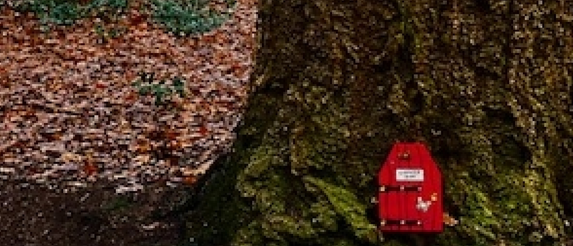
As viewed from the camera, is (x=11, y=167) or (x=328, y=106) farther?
(x=11, y=167)

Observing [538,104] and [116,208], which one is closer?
[538,104]

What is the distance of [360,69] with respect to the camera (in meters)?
2.76

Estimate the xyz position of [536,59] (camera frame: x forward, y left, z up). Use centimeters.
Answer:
(279, -69, 18)

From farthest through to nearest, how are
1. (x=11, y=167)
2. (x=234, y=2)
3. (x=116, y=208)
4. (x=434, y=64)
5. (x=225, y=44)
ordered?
(x=234, y=2) → (x=225, y=44) → (x=11, y=167) → (x=116, y=208) → (x=434, y=64)

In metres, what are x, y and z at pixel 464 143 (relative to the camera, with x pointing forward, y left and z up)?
(2.77, -0.49, -0.06)

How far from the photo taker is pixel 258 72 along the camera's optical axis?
3006 millimetres

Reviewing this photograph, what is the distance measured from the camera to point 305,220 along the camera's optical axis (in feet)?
9.05

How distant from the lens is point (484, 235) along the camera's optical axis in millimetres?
2735

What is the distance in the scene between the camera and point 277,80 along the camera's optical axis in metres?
2.91

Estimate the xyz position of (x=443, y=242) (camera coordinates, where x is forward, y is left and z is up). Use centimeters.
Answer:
(273, -43, -33)

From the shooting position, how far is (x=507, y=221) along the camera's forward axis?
276cm

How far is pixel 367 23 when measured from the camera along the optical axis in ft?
8.97

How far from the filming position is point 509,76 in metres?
2.76

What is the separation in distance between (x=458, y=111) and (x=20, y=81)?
6457mm

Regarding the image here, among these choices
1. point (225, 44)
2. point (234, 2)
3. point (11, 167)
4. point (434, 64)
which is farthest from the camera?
point (234, 2)

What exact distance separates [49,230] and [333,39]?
2.40m

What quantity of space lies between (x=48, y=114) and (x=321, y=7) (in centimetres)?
501

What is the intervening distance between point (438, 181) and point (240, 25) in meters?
8.84

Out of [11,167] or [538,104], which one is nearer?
[538,104]

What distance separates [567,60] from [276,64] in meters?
0.83

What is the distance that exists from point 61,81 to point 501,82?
6.31m

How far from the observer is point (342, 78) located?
2.77 m
